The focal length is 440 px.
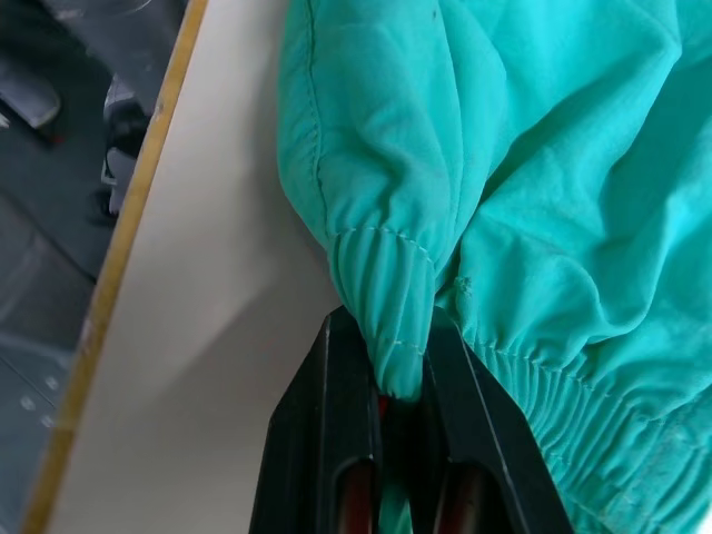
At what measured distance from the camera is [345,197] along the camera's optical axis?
0.079 metres

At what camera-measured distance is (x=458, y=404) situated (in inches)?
2.43

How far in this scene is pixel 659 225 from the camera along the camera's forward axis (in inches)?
4.29

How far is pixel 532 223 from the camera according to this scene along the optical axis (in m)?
0.105

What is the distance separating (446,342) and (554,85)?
0.089 metres

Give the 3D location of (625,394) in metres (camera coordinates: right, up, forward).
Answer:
(0.063, -0.030, 0.100)

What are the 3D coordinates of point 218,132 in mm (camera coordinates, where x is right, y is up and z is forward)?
(-37, 37, 119)

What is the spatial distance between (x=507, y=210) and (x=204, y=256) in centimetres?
7.6

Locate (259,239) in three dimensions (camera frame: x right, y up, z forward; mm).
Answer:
(-24, 7, 113)

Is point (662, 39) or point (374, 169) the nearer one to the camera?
point (374, 169)

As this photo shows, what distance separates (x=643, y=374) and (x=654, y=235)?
35mm

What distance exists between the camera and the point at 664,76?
0.119m

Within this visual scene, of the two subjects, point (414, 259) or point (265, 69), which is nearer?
point (414, 259)

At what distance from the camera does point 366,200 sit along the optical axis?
0.078 meters

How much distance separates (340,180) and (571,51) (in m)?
0.086

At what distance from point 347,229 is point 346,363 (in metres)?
0.023

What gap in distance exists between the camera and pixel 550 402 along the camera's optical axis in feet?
0.320

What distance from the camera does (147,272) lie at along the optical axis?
10.9 cm

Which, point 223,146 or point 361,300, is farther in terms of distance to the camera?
point 223,146

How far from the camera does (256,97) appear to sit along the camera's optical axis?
0.121m

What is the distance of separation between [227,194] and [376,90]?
0.165 ft
